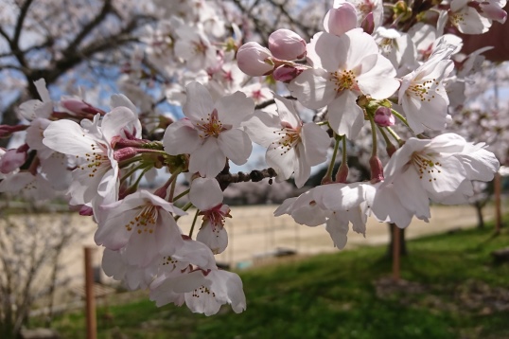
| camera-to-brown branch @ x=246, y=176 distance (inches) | 10 |
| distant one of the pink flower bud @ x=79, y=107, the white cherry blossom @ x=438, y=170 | pink flower bud |
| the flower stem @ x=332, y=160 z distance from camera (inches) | 10 |
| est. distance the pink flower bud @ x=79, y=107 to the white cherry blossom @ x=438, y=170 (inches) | 5 |
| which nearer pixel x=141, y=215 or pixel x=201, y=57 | pixel x=141, y=215 |
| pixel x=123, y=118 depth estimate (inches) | 9 |
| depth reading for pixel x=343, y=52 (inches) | 8 |
